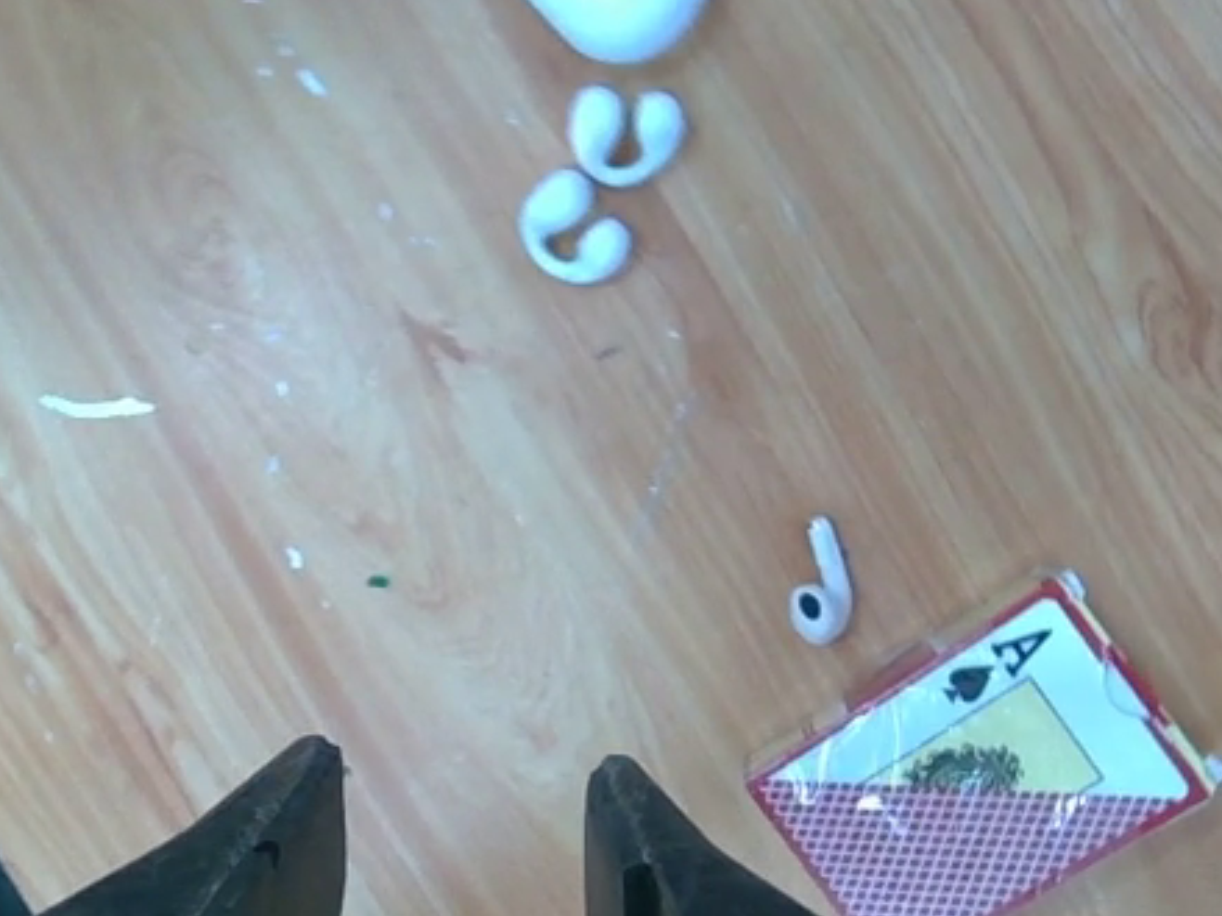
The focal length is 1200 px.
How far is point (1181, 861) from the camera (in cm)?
30.6
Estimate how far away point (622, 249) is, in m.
0.299
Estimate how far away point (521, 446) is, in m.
0.320
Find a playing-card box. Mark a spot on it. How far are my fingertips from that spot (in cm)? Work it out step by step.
Where the fingertips would meet: at (460, 770), depth ≈ 14.9 cm
Playing-card box: at (1000, 764), depth ≈ 29.1 cm
Ahead = object depth - fingertip depth = 29.1 - 14.9 = 14.2 cm
Right of the fingertips ≈ 12.6 cm
Down from the fingertips ≈ 1.6 cm
Distance = √(ahead² + right² + down²) = √(14.2² + 12.6² + 1.6²) = 19.1 cm
